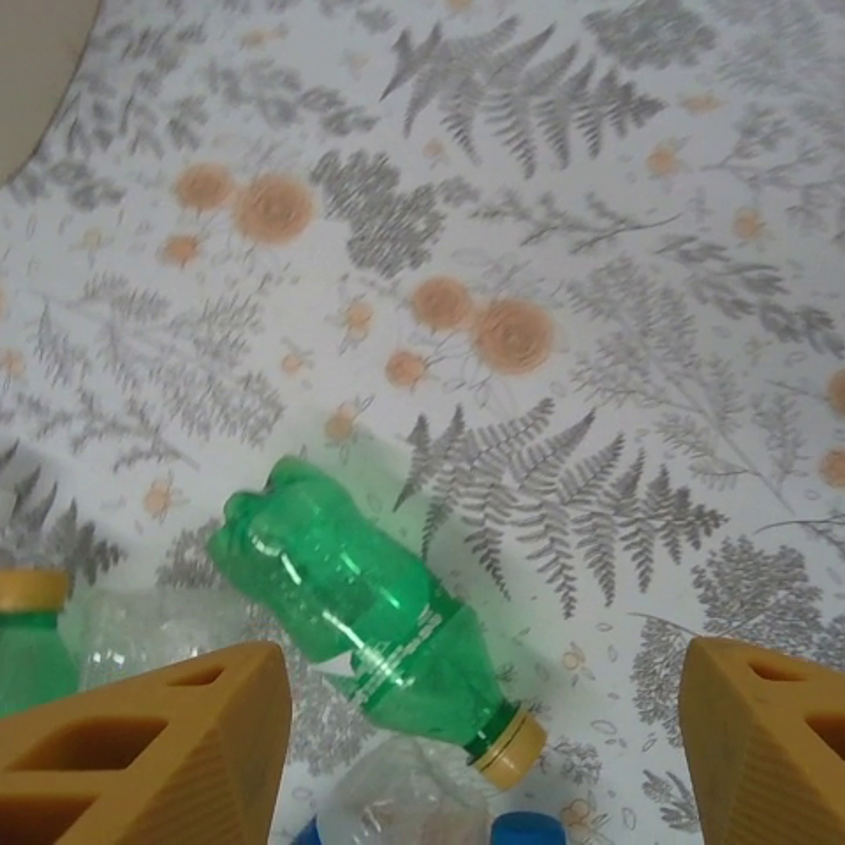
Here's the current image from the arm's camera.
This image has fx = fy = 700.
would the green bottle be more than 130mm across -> no
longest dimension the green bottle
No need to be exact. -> 157mm
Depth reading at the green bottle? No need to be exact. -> 267mm
